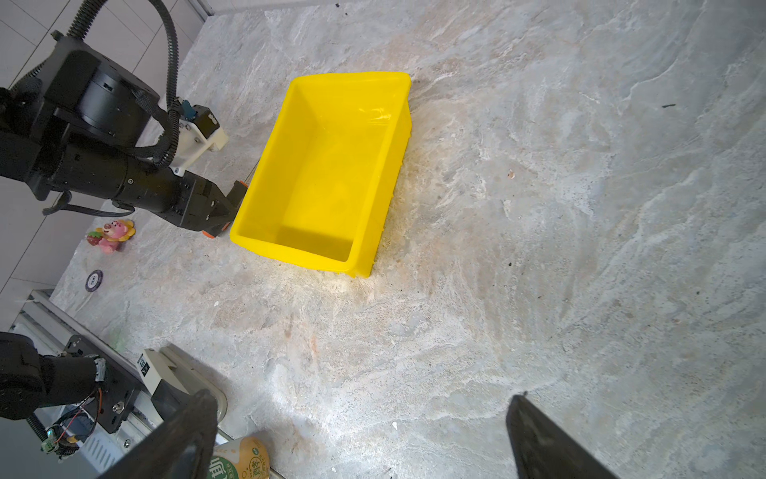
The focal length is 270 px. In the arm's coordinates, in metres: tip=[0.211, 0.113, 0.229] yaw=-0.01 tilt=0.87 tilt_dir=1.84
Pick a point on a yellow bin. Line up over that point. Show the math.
Yellow bin: pixel (309, 220)
Spot straight below the gripper: (431, 373)
Offset right in the picture ≈ -0.163 m
Offset up in the picture ≈ 0.195 m
Picture right, in the arm's axes = (cos(yaw), sin(yaw)) = (cos(-0.01), sin(-0.01)) = (1.000, -0.010)
Picture up, in the arm's axes = (-sin(yaw), cos(yaw)) = (0.010, 1.000)
Move = offset right × picture right + offset up × picture up = -0.163 × (1.000, -0.010) + 0.195 × (0.010, 1.000) = (-0.161, 0.197) m
New position = tip + move = (0.211, 0.113) + (-0.161, 0.197) = (0.050, 0.310) m
Distance to move = √((-0.161)² + 0.197²) = 0.254 m
Lined up before moving (within 0.02 m)? 0.254 ≥ 0.02, so no
